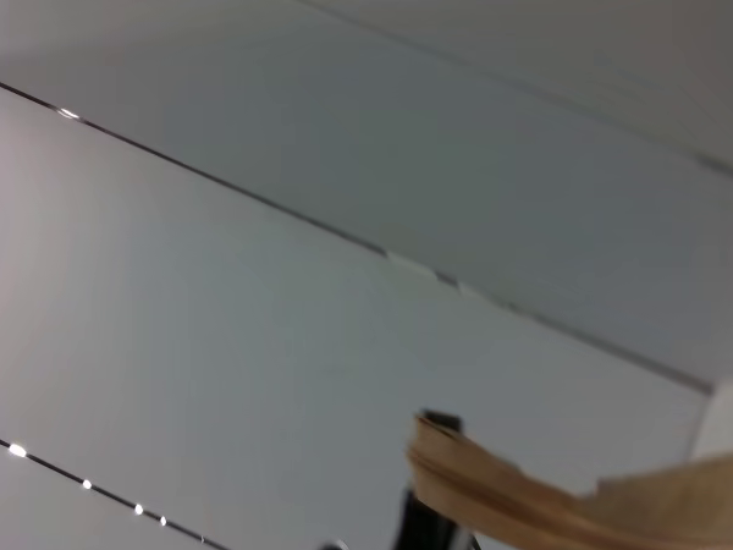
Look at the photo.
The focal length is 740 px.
1. How far does the camera sit from point x=273, y=342 (centimetres)?
89.0 cm.
2. What's the distance from my viewpoint to point x=411, y=61 (centimetres)?
59.1 cm.
3. So how far is point x=687, y=82 from point x=411, y=61 (centimetres)?
20.6 cm.
4. Q: distance between point x=648, y=396 and point x=260, y=331 (centimetres)?
46.4 cm.
5. Depth reading at point x=687, y=82 (centimetres)?
48.9 cm.
6. Estimate how far from the lens point x=648, y=396 is. Answer in centimetres.
87.0 cm.
7. Where along the depth axis is point x=260, y=331, counting from the camera (centimetres)?
89.5 cm.
8. From the camera's point of view, is point x=341, y=399 more than 200 cm away?
No.
